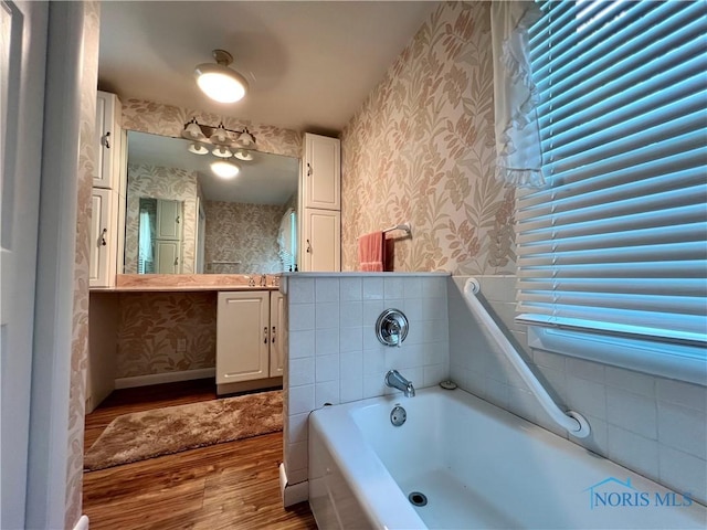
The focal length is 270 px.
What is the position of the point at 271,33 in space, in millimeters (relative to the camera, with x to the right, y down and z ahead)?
(-500, -1407, 1661)

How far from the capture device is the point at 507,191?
43.9 inches

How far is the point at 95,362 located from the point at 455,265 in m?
2.51

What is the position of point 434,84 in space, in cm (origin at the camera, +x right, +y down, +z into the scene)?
(46, -102, 154)

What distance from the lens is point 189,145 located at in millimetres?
2484

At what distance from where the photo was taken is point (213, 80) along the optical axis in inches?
71.2

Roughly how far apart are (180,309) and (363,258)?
182cm

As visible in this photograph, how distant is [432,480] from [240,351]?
5.36ft

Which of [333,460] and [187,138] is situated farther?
[187,138]

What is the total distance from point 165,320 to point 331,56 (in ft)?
8.41

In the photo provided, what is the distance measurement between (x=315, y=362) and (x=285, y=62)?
1975 millimetres

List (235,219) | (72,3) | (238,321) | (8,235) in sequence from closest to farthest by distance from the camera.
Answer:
(8,235) < (72,3) < (238,321) < (235,219)

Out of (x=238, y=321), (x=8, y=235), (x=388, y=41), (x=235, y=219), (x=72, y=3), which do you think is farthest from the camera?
(x=235, y=219)

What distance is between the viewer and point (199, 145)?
2.51 m

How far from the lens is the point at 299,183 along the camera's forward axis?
9.05 ft

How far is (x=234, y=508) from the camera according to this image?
111 cm

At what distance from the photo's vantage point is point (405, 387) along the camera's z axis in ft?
3.82

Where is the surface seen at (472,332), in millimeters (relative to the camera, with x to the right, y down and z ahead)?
(550, 314, 1265)

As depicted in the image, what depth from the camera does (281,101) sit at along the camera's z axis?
90.4 inches

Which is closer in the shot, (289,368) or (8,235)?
(8,235)

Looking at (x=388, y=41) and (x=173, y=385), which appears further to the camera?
(x=173, y=385)

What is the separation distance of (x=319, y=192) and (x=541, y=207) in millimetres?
2075

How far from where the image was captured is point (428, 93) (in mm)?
1591
